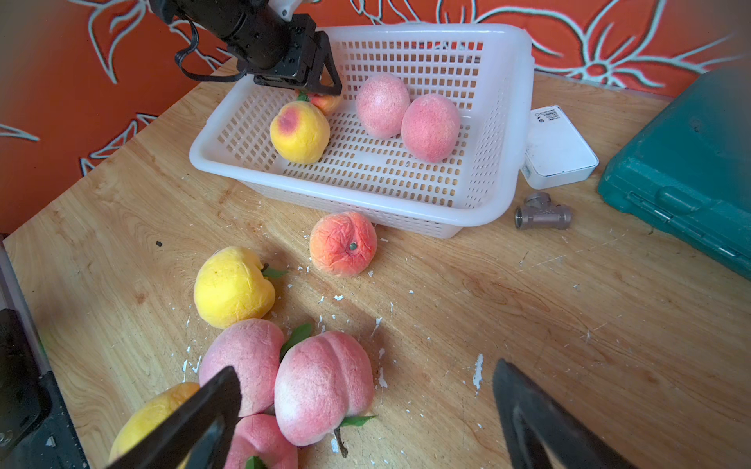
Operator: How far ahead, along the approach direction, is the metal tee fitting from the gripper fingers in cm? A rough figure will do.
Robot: Counting only the direction the gripper points, the metal tee fitting is ahead of the jaw tips by 20 centimeters.
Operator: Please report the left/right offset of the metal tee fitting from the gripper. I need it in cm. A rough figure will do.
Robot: With respect to the gripper tips, the lateral displacement of the metal tee fitting is 18 centimeters to the right.
